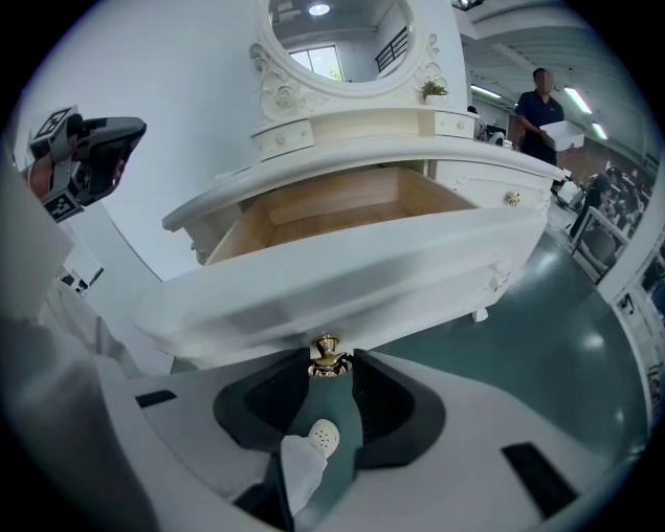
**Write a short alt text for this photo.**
A wide-angle view of a gripper at the knob of an open drawer in a white dressing table, with a man standing in the background.

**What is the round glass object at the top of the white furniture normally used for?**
It is a mirror, normally used for looking at your own reflection.

**Quick one: the brass knob at x=327, y=351 or point x=339, y=128, which is farther out from the camera?**
Point x=339, y=128 is the farther one.

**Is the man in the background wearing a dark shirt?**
Yes, a dark shirt.

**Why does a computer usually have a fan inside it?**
The fan moves air through the computer to keep its parts from overheating.

